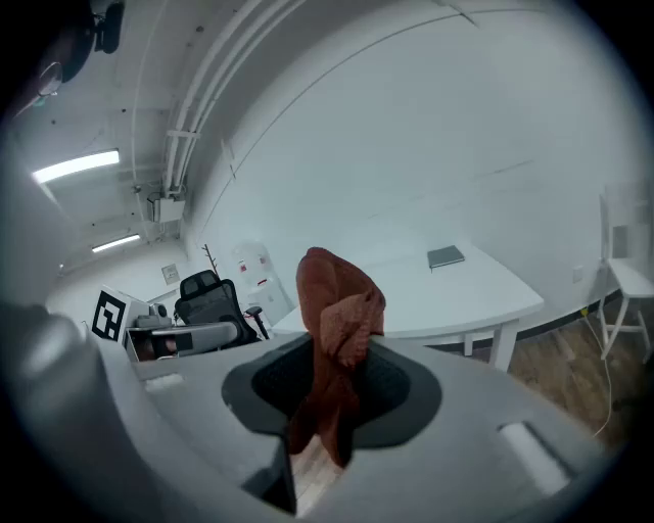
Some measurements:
**Estimate the distance between the camera and point [459, 215]. In cm, please. Return JSON.**
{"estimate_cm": 65.8}

**Let me know how far beyond the rust-red cloth at [337, 307] point [468, 257] sits along the viewing direction. In cm, please. Return JSON.**
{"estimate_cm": 44.1}

**Which sits in front relative to the camera, point [392, 226] or point [271, 297]? Return JSON.**
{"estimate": "point [392, 226]"}

**What is the true 3D distance from the rust-red cloth at [337, 307] to point [271, 297] (cm)? Return JSON.**
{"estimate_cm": 153.8}

